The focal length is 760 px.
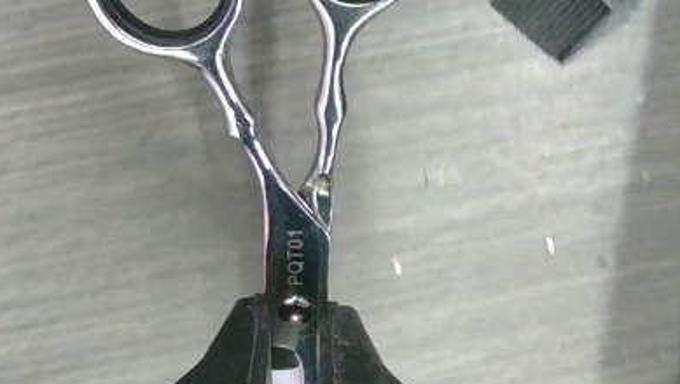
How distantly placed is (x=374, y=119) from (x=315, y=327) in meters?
0.044

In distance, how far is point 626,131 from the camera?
0.161 metres

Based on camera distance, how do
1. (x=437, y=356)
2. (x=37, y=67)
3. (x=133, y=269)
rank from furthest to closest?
1. (x=437, y=356)
2. (x=133, y=269)
3. (x=37, y=67)

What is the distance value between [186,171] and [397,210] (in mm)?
45

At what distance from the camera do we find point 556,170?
162 mm

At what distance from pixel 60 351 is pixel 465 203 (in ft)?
0.309

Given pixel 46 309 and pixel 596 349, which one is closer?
pixel 46 309

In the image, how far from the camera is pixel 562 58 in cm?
15.1

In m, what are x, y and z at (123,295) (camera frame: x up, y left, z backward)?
(-0.022, 0.047, -0.159)

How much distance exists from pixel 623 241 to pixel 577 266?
1.1 centimetres

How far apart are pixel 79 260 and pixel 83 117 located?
0.103ft

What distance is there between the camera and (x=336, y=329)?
12.4 centimetres

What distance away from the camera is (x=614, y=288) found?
7.02 inches

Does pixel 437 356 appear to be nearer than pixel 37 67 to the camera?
No

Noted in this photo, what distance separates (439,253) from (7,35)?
0.319ft

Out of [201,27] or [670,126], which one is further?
[670,126]

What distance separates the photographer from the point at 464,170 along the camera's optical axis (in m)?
0.159

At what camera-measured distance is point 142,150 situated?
14.6cm

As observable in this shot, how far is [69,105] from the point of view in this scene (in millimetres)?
140

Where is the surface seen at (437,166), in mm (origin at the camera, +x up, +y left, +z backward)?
(5, -20, -158)

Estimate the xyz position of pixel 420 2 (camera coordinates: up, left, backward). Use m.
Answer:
(0.035, -0.015, -0.143)

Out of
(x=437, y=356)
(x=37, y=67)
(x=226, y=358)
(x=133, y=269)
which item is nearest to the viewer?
(x=226, y=358)

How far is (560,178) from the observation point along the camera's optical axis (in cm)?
16.3
